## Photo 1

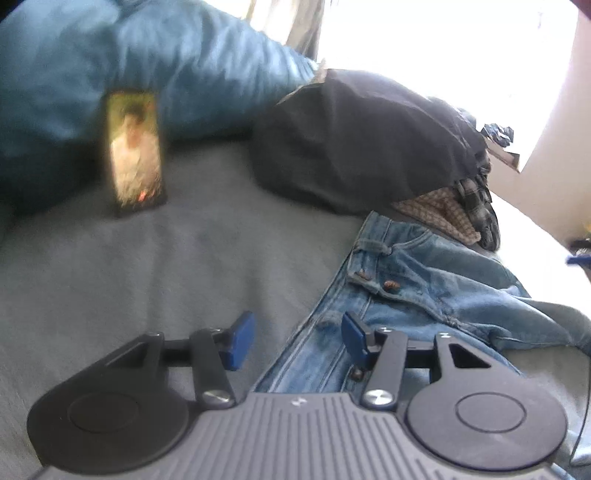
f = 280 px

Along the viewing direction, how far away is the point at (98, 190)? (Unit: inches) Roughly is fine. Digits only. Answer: 12
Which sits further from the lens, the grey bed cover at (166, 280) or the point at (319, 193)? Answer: point at (319, 193)
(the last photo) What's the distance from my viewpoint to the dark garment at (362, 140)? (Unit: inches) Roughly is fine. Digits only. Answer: 16
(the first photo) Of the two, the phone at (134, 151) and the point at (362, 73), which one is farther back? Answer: point at (362, 73)
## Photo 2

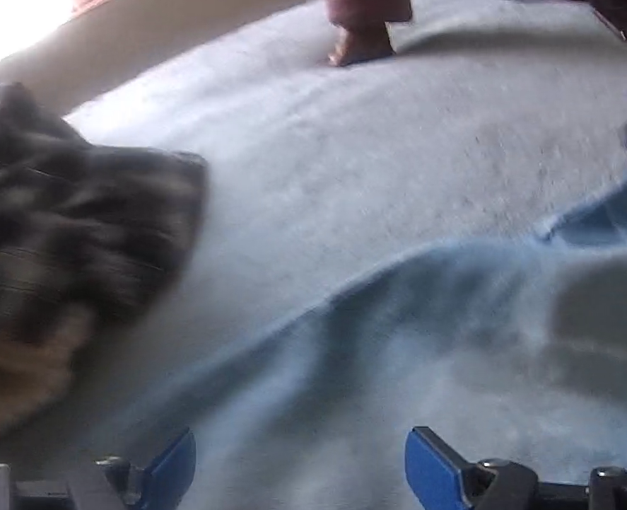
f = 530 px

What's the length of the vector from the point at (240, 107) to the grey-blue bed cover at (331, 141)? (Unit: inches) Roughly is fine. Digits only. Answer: 7
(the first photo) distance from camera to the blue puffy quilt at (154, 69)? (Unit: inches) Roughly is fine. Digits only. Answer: 11
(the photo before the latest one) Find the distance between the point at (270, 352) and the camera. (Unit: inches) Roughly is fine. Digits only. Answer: 9
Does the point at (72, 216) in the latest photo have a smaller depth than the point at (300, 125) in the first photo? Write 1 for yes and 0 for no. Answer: 1
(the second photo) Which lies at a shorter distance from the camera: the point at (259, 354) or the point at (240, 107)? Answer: point at (259, 354)
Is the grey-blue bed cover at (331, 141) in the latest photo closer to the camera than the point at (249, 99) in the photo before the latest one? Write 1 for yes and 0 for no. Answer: 1
